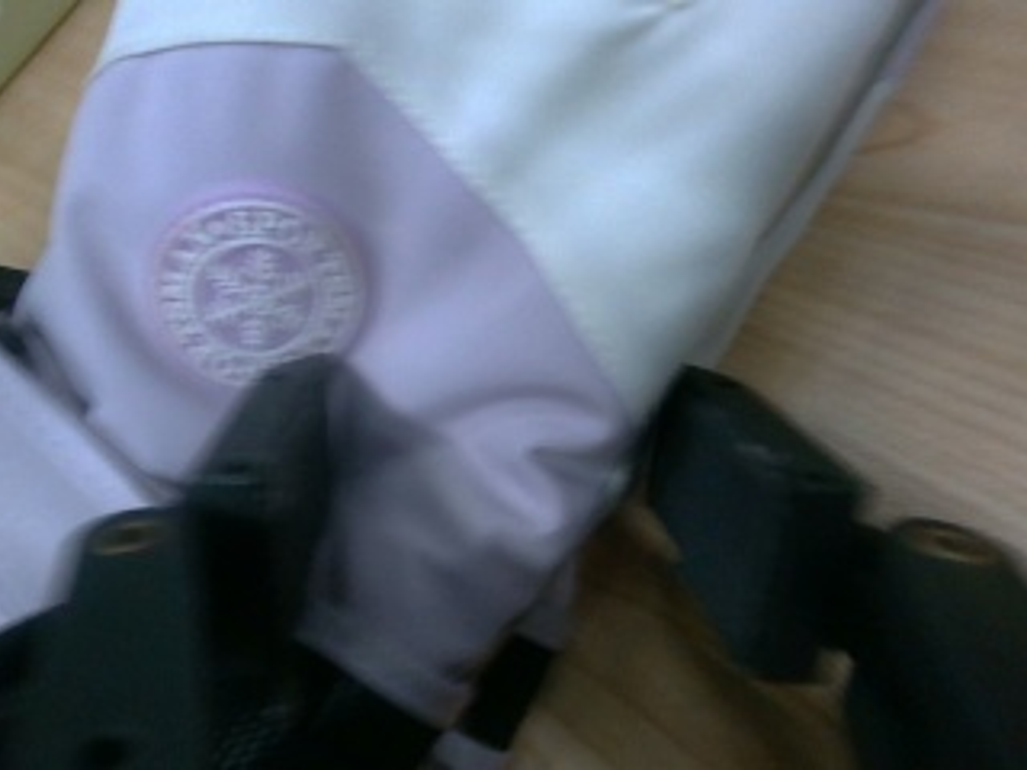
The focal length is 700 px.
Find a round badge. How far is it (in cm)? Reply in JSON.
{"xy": [255, 290], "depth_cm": 9.3}
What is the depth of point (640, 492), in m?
0.116
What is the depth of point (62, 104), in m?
0.231
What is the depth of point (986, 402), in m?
0.103
